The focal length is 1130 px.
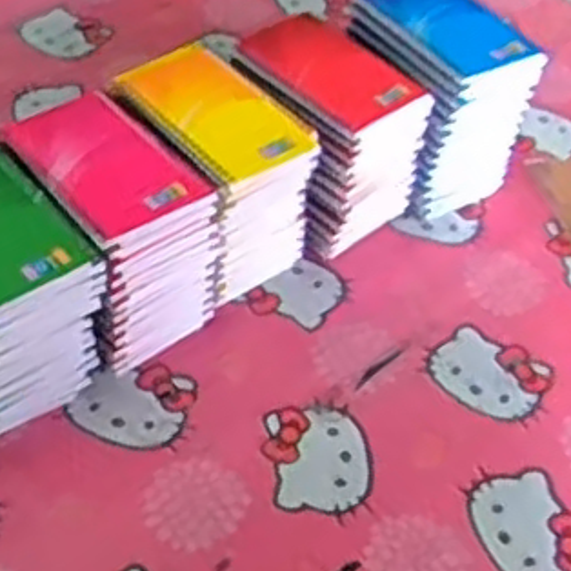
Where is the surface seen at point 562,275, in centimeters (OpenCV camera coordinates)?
(22.3, -0.9, 94.3)

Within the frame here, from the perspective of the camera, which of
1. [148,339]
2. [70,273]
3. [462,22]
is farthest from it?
[462,22]

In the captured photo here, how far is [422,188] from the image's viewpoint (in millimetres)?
934

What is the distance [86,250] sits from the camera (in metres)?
0.69

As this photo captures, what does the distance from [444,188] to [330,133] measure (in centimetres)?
17.2

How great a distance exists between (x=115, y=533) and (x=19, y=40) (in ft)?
1.76

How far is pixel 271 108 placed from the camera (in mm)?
802

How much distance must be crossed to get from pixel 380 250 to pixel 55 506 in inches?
13.67

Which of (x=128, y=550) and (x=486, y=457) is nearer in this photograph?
(x=128, y=550)

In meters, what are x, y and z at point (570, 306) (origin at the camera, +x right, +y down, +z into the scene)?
(0.222, 0.015, 0.916)

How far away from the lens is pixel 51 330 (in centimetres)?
70.4

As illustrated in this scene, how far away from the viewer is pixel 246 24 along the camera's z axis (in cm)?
112.2

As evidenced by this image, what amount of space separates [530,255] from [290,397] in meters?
0.27

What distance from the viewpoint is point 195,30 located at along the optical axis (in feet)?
3.61

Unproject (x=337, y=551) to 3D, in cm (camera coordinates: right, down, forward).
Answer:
(3.1, 16.6, 72.2)

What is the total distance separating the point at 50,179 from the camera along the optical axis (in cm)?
72.5

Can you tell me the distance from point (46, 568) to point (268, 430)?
0.18 m

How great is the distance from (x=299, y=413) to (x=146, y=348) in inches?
4.55

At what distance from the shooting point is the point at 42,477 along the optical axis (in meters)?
0.72

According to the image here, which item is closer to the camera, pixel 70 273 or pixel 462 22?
pixel 70 273

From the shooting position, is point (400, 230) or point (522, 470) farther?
point (400, 230)

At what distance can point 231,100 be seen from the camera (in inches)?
31.52

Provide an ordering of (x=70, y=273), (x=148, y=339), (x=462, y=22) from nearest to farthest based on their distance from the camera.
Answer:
(x=70, y=273)
(x=148, y=339)
(x=462, y=22)
